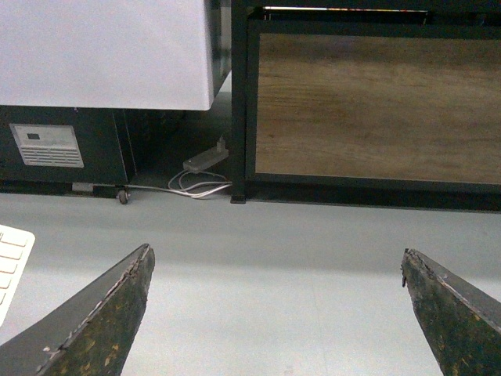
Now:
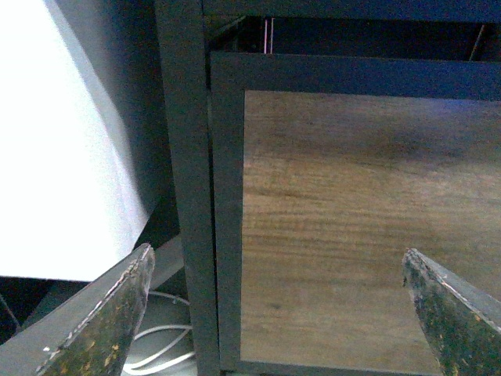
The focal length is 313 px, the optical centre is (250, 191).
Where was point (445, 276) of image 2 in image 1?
on the gripper
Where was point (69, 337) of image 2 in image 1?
on the gripper
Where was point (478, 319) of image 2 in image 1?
on the gripper
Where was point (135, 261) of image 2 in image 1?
on the gripper
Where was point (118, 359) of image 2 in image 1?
on the gripper
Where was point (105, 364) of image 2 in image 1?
on the gripper
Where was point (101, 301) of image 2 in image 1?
on the gripper
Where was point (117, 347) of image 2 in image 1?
on the gripper
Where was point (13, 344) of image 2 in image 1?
on the gripper
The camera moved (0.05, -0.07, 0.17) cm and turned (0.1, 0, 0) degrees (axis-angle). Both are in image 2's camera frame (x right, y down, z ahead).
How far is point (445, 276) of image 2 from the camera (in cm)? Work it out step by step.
Match in image 1: it moves with the camera, so can't triangulate
Estimated depth ≈ 8.2 cm
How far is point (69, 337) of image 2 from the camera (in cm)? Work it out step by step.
Match in image 1: it moves with the camera, so can't triangulate
Estimated depth ≈ 6.1 cm
